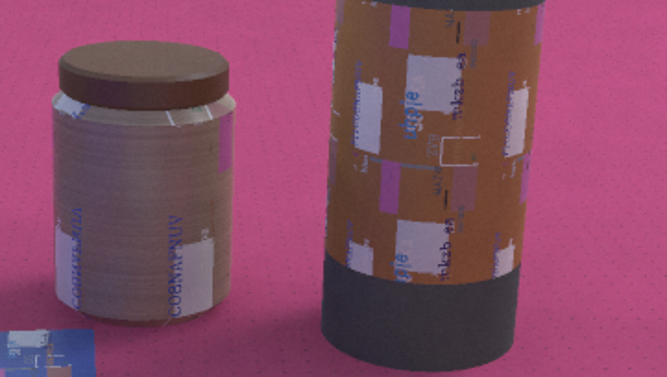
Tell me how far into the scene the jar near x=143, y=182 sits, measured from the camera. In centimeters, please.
58.8
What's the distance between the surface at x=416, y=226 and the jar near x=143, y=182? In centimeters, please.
11.8
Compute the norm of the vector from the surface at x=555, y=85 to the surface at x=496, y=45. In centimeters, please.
55.6
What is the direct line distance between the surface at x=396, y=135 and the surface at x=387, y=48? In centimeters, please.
3.5
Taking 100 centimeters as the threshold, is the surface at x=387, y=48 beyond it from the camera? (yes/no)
No.
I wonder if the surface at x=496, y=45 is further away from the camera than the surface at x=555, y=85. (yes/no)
No.
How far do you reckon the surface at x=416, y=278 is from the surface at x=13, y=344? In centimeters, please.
17.3
